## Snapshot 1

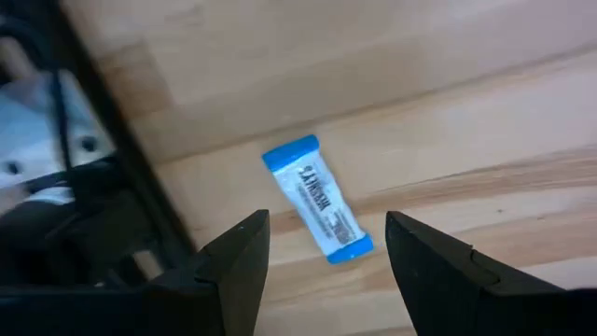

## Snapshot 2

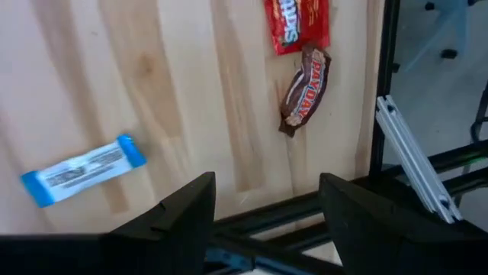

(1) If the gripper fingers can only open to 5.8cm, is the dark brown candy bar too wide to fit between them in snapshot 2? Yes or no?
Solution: No.
